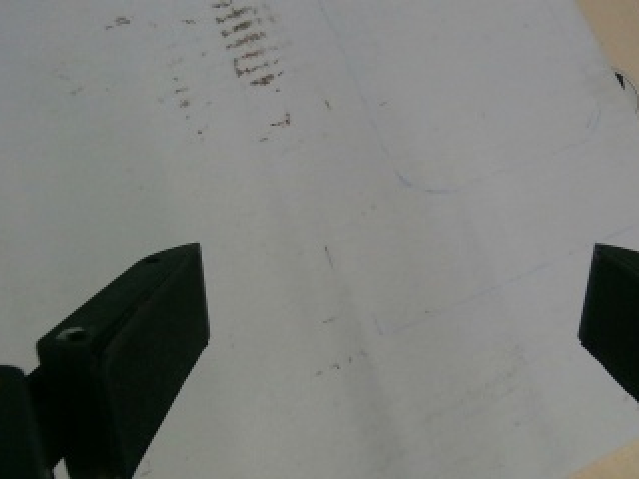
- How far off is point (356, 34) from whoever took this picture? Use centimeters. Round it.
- Approx. 31 centimeters.
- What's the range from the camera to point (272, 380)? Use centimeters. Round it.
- Approx. 26 centimeters.
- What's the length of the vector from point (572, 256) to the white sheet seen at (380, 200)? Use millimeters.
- Approx. 138 millimeters.
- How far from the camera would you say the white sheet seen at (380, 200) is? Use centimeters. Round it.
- Approx. 29 centimeters.
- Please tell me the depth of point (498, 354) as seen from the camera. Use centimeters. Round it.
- Approx. 27 centimeters.
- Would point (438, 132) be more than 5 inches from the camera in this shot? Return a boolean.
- True
